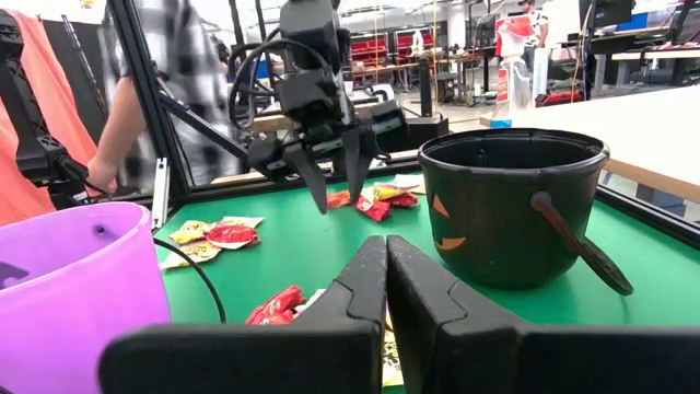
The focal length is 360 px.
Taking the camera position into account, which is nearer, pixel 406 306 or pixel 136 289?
pixel 406 306

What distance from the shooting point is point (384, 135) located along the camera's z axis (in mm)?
414

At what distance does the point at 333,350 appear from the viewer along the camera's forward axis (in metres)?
0.035

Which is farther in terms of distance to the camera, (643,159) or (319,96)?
(643,159)

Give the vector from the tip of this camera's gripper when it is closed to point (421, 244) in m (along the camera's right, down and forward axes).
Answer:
(0.084, 0.045, 0.359)

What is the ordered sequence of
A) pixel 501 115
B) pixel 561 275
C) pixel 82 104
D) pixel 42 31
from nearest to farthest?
pixel 561 275, pixel 501 115, pixel 42 31, pixel 82 104

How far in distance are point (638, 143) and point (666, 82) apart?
393.8cm

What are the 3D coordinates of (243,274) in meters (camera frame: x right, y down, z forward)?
(-0.137, 0.101, 0.458)

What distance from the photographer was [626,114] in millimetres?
899

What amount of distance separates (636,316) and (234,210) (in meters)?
0.606

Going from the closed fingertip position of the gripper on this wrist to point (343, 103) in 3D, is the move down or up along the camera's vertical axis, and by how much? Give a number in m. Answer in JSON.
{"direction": "up", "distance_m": 0.125}

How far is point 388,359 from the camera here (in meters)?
0.270

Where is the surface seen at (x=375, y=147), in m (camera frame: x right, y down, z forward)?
(0.029, -0.055, 0.402)

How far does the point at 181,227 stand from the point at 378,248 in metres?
0.630

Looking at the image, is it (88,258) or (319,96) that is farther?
(319,96)

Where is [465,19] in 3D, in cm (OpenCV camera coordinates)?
(143.7, -219.2, 440.6)

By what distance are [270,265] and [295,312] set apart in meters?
0.112

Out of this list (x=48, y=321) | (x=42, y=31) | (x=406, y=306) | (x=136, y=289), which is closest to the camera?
(x=406, y=306)

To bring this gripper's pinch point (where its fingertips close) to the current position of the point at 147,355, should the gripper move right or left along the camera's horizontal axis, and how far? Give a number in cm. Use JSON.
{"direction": "left", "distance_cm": 3.0}

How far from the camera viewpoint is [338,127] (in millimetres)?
398

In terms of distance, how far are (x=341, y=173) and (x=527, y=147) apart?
402mm

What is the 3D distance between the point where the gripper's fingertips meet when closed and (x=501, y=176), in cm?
22.6

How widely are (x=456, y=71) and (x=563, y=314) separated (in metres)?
4.671

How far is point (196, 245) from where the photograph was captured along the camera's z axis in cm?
53.7

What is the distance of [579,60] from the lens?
3.563 meters

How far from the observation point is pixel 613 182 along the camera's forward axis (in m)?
0.582

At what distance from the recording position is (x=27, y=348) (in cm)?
23.1
